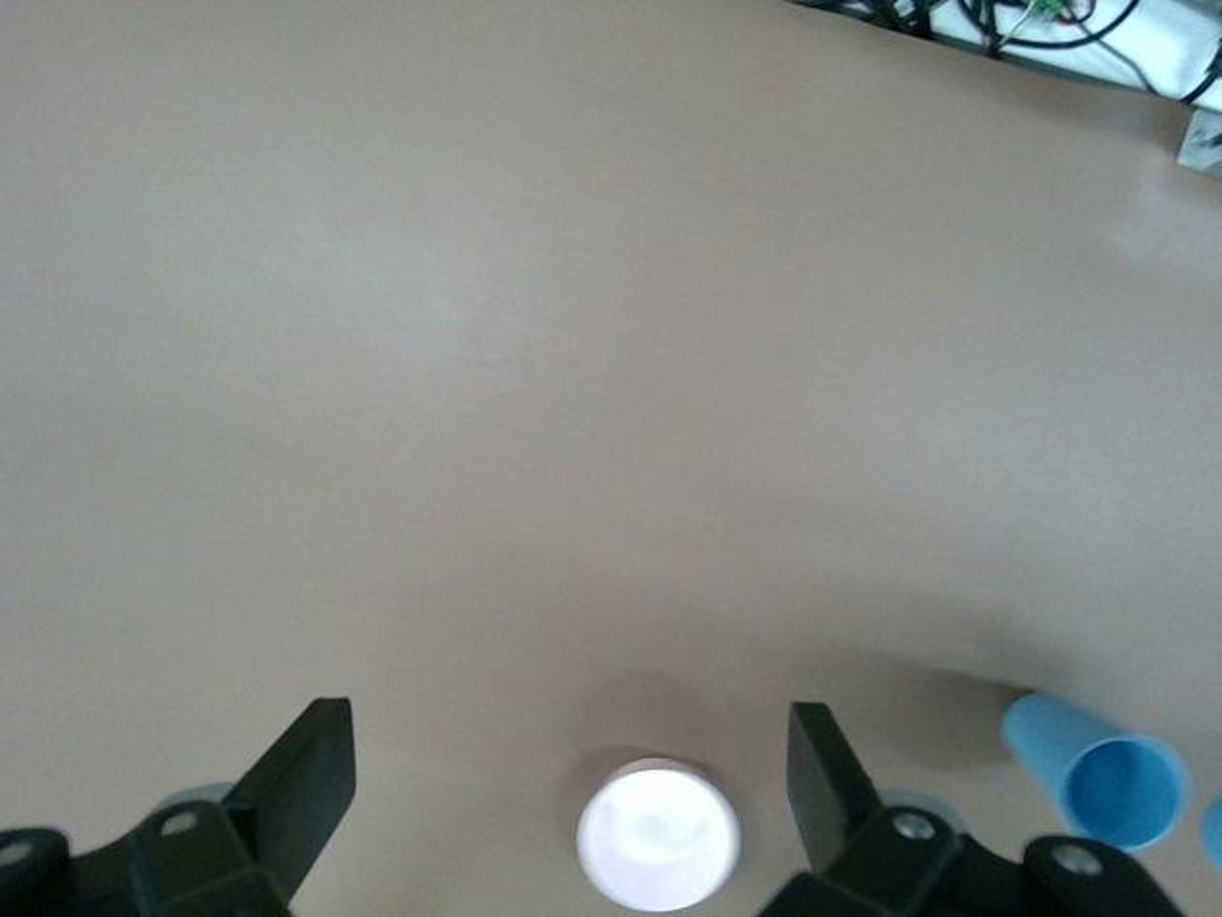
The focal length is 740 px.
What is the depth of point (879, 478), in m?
0.58
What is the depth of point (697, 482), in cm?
58.7
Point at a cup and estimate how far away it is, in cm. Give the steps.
Position in the image: (1117, 784)
Endpoints: (1069, 823), (1111, 723)
Span in pixels = sqrt((1111 - 1069)^2 + (823 - 723)^2) = 108 px
True span: about 7.5 cm
Depth = focal length * true span / span in pixels = 740 * 7.5 / 108 = 51.4 cm
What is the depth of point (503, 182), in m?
0.57
